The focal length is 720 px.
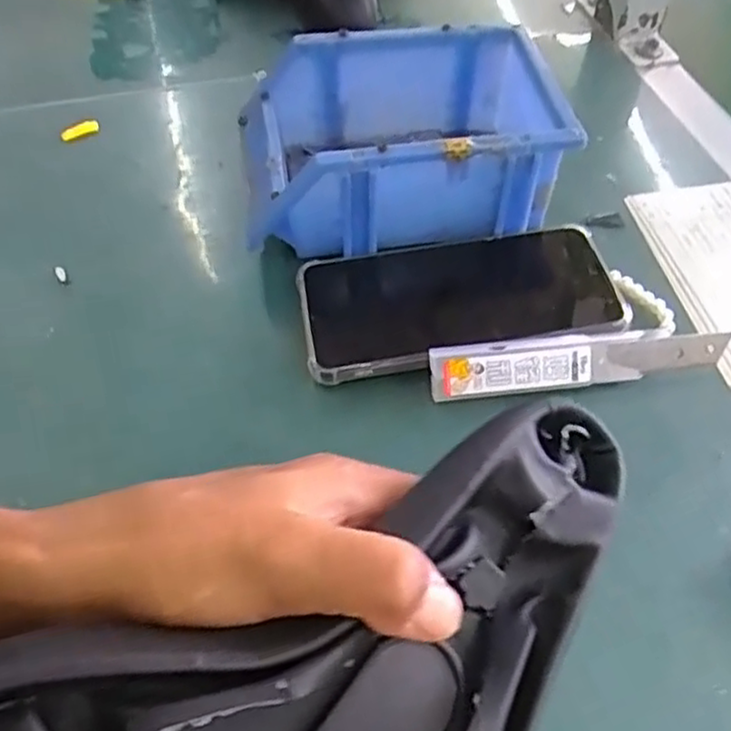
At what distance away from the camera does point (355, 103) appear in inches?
18.05

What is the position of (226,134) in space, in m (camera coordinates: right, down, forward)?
(-0.097, -0.161, 0.495)

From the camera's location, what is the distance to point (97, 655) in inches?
6.58

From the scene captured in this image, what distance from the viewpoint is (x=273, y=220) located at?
1.273 feet

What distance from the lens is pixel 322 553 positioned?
17.8cm

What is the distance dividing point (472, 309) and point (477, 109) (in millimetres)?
140

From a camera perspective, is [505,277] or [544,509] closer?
[544,509]

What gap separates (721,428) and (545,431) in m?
0.17

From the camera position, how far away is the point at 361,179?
0.36 meters

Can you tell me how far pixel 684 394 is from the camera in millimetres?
360

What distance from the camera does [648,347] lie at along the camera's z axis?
1.184 feet

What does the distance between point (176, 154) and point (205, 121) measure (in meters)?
0.06

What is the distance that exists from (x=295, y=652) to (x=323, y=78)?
0.36 meters

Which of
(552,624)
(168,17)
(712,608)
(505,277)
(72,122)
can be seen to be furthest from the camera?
(168,17)

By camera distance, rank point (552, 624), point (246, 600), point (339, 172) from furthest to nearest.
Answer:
point (339, 172), point (552, 624), point (246, 600)

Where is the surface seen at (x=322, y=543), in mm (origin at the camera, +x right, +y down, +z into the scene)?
(-10, 43, 179)

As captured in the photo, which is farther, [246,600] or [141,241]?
[141,241]

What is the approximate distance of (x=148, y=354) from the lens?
41.1 centimetres

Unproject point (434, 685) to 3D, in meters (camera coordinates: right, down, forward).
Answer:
(0.019, 0.086, 0.199)

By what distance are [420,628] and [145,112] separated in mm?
426

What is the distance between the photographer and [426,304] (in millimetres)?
445

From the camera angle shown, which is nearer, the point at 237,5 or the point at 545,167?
the point at 545,167

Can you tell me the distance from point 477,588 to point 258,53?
1.574 feet
